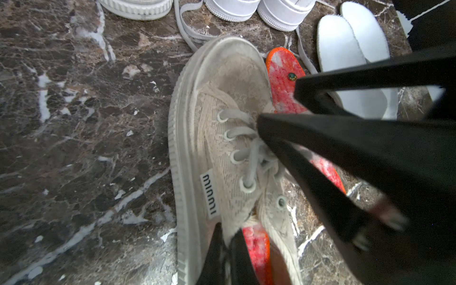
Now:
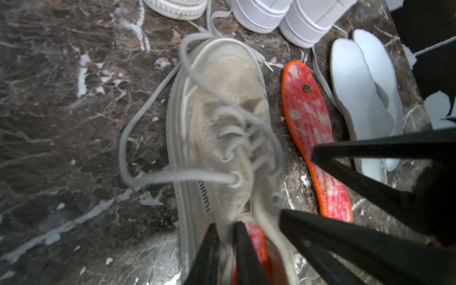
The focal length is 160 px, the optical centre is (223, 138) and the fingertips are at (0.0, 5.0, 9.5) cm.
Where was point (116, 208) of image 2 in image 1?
[99, 231]
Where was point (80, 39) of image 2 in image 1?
[35, 58]
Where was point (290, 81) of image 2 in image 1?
[274, 71]
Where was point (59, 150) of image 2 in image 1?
[29, 181]
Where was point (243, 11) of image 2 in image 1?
[214, 1]
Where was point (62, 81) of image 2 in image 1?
[22, 108]
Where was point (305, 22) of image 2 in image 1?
[284, 4]
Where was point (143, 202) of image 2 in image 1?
[126, 222]
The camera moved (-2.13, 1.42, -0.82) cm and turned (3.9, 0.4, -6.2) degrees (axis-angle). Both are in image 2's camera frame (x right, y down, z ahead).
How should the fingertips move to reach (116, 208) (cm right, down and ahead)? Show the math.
In image 1: (99, 231)
Lens distortion: small
Without the rotation = (99, 231) rotated by (-3.9, -0.4, 6.2) degrees = (82, 232)
Shift in x = 82 - 116 = -34 px
Pixels from centre = 82 - 223 = -141 px
Depth = (focal length * move right - pixels from centre * move ahead) / shift = (160 * (-2.13) - (-141) * (-0.82)) / (-34) = (-340.8 - 115.62) / (-34) = -456.42 / (-34) = 13.4 cm
Right of the camera: about -8.9 cm
Down from the camera: about 5.5 cm
From the fingertips = (right, down, depth) - fingertips = (-8.9, 5.5, 13.4) - (0.0, 5.0, 9.5) = (-8.9, 0.5, 3.9) cm
If I closed now, would that point be between the fingertips? no
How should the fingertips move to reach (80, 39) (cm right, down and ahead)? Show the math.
In image 1: (35, 58)
Lens distortion: small
Without the rotation = (35, 58) rotated by (-3.9, -0.4, 6.2) degrees = (48, 52)
Shift in x = 48 - 80 = -32 px
Pixels from centre = 48 - 223 = -175 px
Depth = (focal length * move right - pixels from centre * move ahead) / shift = (160 * (-2.13) - (-175) * (-0.82)) / (-32) = (-340.8 - 143.5) / (-32) = -484.3 / (-32) = 15.1 cm
Right of the camera: about -13.5 cm
Down from the camera: about -8.7 cm
From the fingertips = (right, down, depth) - fingertips = (-13.5, -8.7, 15.1) - (0.0, 5.0, 9.5) = (-13.5, -13.7, 5.6) cm
If I closed now, would that point be between the fingertips? no
